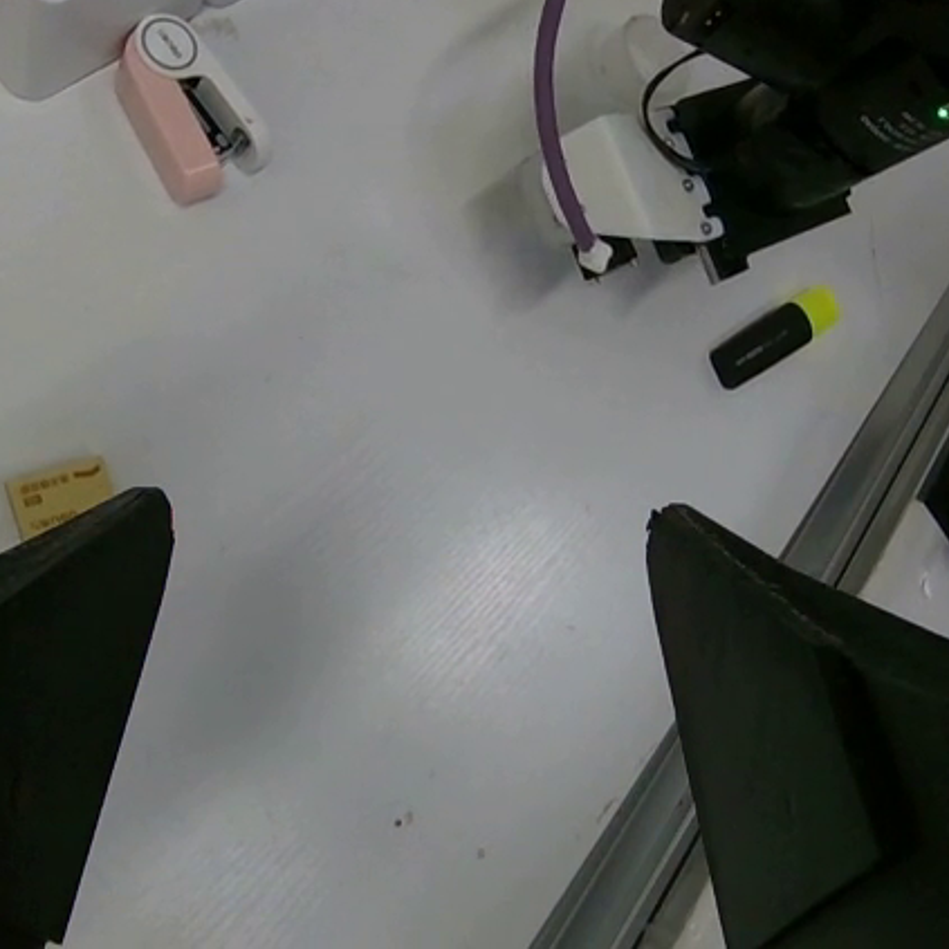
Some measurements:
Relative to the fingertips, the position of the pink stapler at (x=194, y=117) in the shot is higher.
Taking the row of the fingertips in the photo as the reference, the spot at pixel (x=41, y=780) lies below it.
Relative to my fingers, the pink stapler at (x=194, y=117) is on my left.
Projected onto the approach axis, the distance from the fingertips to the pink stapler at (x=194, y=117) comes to 220 mm.
